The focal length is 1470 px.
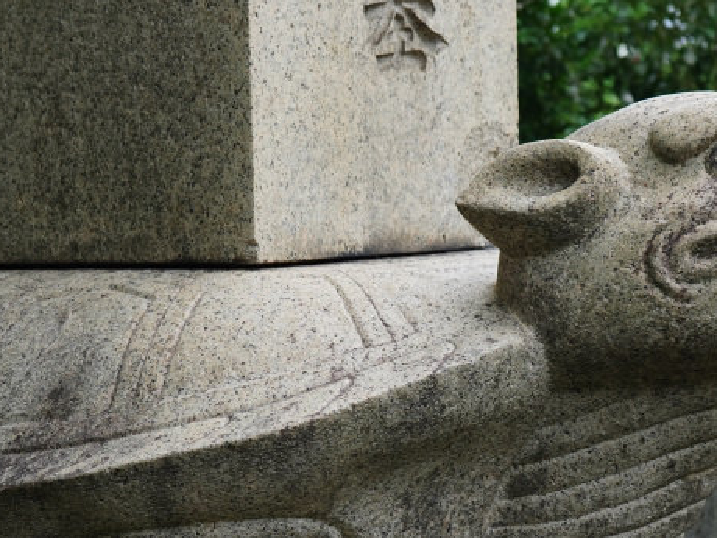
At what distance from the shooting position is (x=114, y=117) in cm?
293

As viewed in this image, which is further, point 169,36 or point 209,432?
point 169,36

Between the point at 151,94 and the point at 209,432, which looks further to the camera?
the point at 151,94

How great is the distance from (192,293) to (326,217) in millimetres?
387

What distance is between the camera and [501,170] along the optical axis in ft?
8.58

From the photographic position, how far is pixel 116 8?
2914 mm

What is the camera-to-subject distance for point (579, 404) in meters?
2.66

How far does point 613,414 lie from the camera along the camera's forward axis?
106 inches

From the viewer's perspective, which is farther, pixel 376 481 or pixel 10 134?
pixel 10 134

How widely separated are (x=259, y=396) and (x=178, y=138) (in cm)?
63

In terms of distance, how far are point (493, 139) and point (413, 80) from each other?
0.33 m

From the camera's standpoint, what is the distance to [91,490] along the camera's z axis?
2.44 m

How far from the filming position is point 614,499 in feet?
9.00

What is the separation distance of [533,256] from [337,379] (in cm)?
42

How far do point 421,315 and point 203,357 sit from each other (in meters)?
0.41

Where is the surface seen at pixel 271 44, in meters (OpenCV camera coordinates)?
(-0.16, -0.42, 2.80)

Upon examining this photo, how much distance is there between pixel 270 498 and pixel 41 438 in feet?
1.36

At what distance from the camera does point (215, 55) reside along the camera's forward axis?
2.79 metres

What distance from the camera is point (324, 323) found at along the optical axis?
2.59 metres

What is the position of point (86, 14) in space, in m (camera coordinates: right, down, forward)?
(-0.54, -0.51, 2.96)

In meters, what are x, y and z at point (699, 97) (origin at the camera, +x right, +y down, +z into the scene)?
(0.62, -0.31, 2.71)
